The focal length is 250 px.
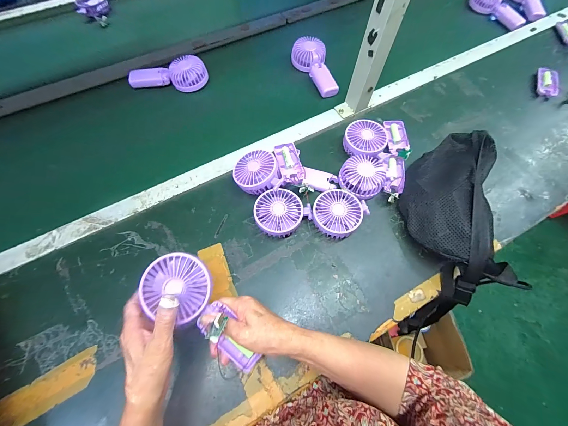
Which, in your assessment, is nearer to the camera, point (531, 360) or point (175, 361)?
point (175, 361)

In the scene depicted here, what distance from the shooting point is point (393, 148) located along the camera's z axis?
0.558 metres

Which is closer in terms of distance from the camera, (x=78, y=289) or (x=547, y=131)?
(x=78, y=289)

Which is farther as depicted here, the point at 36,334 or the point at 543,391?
the point at 543,391

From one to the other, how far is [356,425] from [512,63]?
0.927 meters

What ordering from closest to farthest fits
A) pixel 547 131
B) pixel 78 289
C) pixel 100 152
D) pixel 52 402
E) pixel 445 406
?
1. pixel 445 406
2. pixel 52 402
3. pixel 78 289
4. pixel 547 131
5. pixel 100 152

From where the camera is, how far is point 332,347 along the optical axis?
0.315 meters

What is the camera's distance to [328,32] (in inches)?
30.62

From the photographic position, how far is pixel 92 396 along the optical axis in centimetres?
36.8

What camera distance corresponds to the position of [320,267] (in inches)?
17.62

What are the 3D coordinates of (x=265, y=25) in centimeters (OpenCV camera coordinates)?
(-5.6, -57.8, 77.6)

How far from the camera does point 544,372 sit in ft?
3.488

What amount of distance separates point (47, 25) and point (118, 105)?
19.91 inches

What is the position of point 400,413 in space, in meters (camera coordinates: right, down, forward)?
(0.141, 0.242, 0.305)

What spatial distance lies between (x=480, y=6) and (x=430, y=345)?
3.888 feet

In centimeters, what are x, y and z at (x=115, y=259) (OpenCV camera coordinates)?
(-30.3, 8.3, 45.4)

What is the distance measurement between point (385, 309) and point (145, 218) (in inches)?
18.33

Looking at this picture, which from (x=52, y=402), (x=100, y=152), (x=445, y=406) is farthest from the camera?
(x=100, y=152)

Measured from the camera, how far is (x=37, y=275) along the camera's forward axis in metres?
0.437

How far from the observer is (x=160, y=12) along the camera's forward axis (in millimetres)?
873

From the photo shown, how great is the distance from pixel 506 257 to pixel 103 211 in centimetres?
168.3

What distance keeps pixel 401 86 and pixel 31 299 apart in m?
0.892

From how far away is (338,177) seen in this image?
515mm
